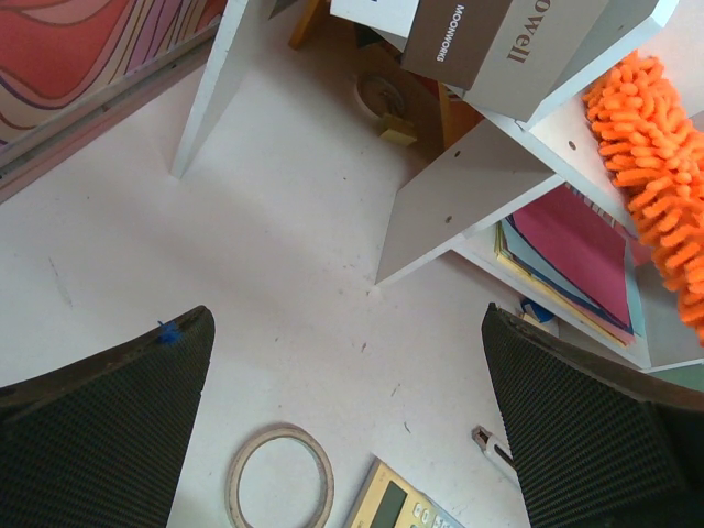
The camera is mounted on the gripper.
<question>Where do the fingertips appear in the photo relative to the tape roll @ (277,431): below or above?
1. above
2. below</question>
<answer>1.</answer>
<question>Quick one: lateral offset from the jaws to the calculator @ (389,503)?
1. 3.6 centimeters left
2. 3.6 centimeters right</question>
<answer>2.</answer>
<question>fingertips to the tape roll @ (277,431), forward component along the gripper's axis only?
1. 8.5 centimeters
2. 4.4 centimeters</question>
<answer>2.</answer>
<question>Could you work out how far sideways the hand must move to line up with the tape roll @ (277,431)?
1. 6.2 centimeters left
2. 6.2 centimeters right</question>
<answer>1.</answer>
